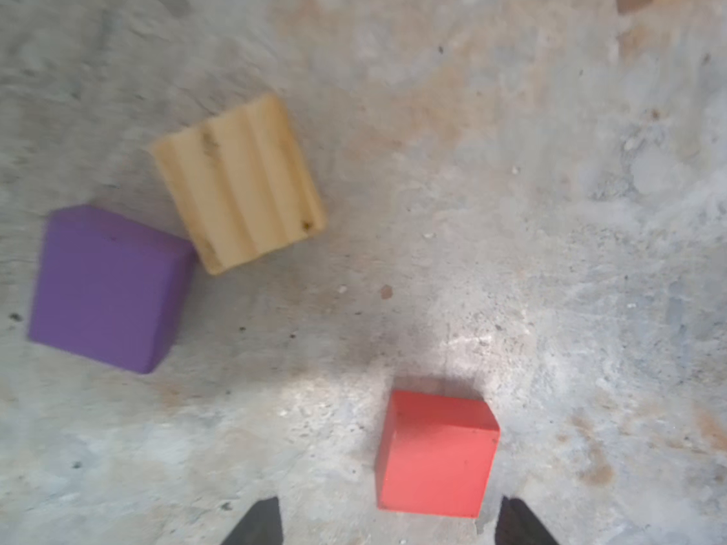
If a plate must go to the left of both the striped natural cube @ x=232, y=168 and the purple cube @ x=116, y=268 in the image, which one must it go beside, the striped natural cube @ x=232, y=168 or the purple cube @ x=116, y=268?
the purple cube
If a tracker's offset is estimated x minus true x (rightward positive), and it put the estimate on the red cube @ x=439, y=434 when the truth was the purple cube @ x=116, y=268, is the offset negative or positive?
positive
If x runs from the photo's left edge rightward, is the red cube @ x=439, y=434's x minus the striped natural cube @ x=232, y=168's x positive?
yes
